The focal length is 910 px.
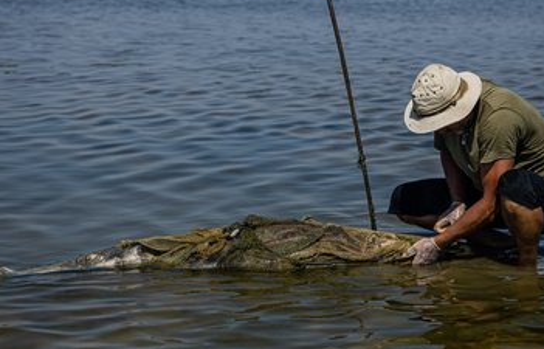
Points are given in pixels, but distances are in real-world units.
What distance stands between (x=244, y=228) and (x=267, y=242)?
0.20 metres

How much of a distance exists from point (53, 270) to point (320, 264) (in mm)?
1972

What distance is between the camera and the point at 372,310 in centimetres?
596

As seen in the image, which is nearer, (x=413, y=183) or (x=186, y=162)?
(x=413, y=183)

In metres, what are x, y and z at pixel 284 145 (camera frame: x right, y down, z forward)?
(0.16, -0.37, 11.46)

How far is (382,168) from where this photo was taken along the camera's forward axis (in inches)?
410

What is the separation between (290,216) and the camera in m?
8.43

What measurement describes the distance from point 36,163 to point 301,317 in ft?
17.9

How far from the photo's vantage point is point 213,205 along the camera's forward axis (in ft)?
28.6

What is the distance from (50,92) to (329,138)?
245 inches

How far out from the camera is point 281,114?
45.3ft

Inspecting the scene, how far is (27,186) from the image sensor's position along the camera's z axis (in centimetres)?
936

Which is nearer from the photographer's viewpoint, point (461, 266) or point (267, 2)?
point (461, 266)

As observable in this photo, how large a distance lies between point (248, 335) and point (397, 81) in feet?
41.7

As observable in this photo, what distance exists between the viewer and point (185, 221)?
8243 mm

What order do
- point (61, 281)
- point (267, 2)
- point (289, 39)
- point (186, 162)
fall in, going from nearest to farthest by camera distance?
point (61, 281), point (186, 162), point (289, 39), point (267, 2)

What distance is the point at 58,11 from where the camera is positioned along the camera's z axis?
4153 cm

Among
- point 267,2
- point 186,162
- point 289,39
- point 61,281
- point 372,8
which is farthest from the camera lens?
point 267,2

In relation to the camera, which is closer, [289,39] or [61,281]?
[61,281]

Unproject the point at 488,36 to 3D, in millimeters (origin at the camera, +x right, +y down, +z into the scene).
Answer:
(6786, -4316, 28095)

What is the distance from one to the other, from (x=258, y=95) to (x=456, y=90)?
965 centimetres

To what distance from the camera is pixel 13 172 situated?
9.94 m

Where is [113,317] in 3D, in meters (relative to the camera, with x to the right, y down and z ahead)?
(-1.02, 0.92, 5.89)
